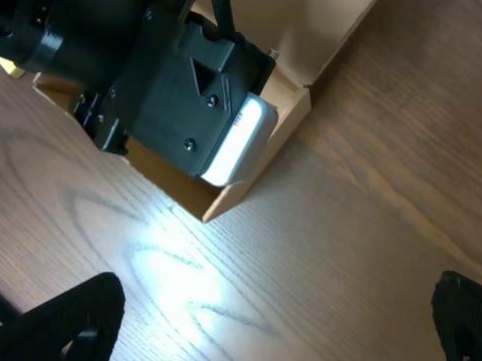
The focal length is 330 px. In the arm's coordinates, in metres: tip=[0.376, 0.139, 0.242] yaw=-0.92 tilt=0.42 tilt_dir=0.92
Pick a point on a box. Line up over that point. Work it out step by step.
Box: at (303, 28)
Spot straight below the gripper: (302, 206)
Error right in the picture ≈ 0.004 m
Error up in the picture ≈ 0.140 m
Picture right, in the arm's axes = (cos(yaw), sin(yaw)) = (cos(-0.92), sin(-0.92)) = (0.606, -0.796)
Picture up, in the arm's axes = (-sin(yaw), cos(yaw)) = (0.796, 0.606)
Move = error right × picture right + error up × picture up = 0.004 × (0.606, -0.796) + 0.140 × (0.796, 0.606) = (0.114, 0.082) m
Goal = tip + move = (0.376, 0.139) + (0.114, 0.082) = (0.490, 0.221) m
Length of the move = √(0.114² + 0.082²) = 0.140 m
Lined up before moving (within 0.02 m)? 0.140 ≥ 0.02, so no
